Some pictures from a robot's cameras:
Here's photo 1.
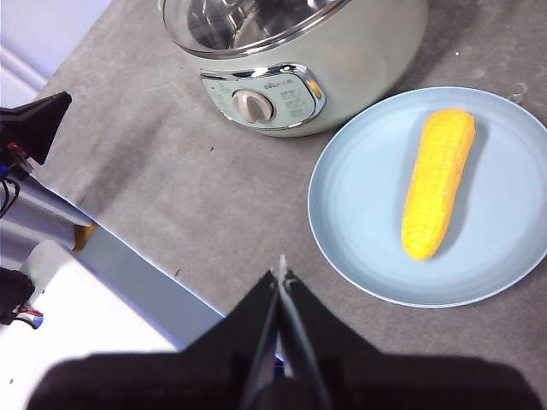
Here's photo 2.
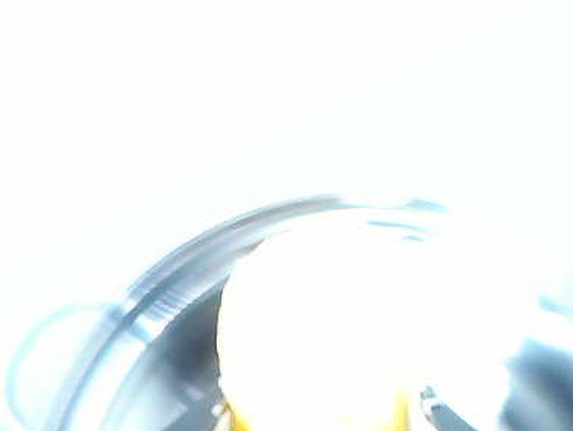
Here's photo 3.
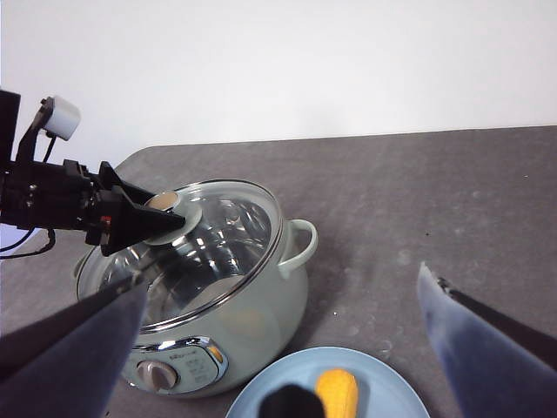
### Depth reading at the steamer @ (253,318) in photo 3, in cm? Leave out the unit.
38.7

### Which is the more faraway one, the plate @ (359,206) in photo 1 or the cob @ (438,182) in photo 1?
plate

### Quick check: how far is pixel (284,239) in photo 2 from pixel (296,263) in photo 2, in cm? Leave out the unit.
0.6

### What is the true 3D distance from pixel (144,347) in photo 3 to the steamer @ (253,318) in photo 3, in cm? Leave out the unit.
10.3

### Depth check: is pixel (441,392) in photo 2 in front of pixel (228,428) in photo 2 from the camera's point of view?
no

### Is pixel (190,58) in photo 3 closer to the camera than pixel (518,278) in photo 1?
no

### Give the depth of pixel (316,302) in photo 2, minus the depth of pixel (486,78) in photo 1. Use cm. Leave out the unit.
-24.6

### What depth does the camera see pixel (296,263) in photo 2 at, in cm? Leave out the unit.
12.4

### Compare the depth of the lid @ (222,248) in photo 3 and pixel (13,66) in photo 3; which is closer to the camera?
lid @ (222,248) in photo 3

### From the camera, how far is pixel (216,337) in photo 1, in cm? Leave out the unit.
8.4

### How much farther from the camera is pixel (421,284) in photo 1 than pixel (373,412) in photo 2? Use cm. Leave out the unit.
19.1

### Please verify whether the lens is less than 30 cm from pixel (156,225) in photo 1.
no

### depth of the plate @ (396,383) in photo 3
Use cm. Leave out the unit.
37.9

